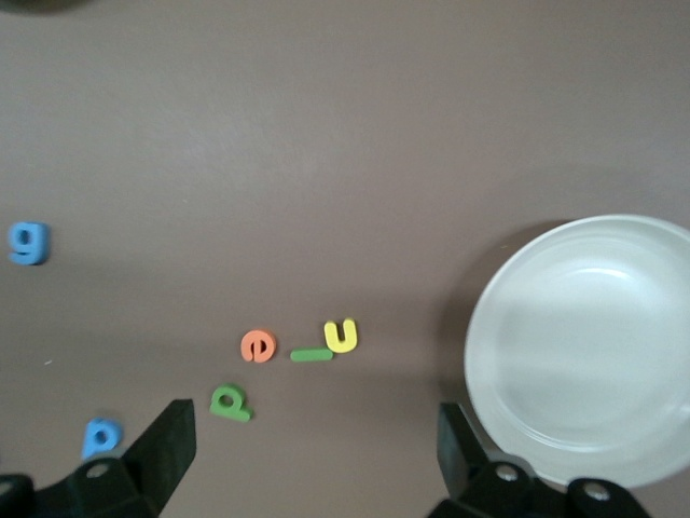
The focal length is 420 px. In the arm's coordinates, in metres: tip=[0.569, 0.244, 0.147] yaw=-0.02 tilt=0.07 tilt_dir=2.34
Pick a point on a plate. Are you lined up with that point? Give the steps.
Plate: pixel (578, 344)
Going straight down, the gripper lands at: (341, 325)
Error right in the picture ≈ 0.178 m
Error up in the picture ≈ -0.016 m
Picture right, in the arm's axes = (cos(yaw), sin(yaw)) = (cos(-0.02), sin(-0.02)) = (1.000, -0.020)
Picture up, in the arm's axes = (-sin(yaw), cos(yaw)) = (0.020, 1.000)
Move = error right × picture right + error up × picture up = 0.178 × (1.000, -0.020) + (-0.016) × (0.020, 1.000) = (0.178, -0.020) m
Goal = tip + move = (0.569, 0.244) + (0.178, -0.020) = (0.747, 0.224) m
Length of the move = √(0.178² + (-0.020)²) = 0.179 m
Lined up (within 0.02 m)? 0.179 ≥ 0.02, so no
